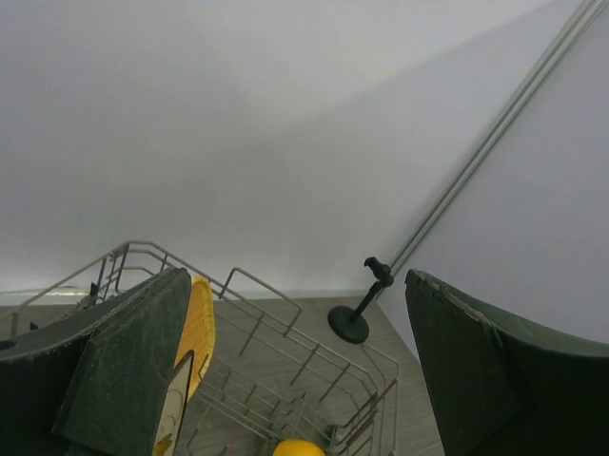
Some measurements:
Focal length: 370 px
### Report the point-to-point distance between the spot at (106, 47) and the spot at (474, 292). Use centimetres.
88.8 centimeters.

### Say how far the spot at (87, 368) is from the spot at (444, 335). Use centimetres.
9.2 centimeters.

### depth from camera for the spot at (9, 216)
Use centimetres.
55.5 centimeters.

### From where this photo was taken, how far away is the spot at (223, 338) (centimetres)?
74.5 centimeters.

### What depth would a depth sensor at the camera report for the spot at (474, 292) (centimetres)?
91.1 centimeters.

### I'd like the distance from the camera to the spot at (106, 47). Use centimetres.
47.1 centimeters.

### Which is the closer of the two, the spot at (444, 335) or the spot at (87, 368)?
The spot at (87, 368).

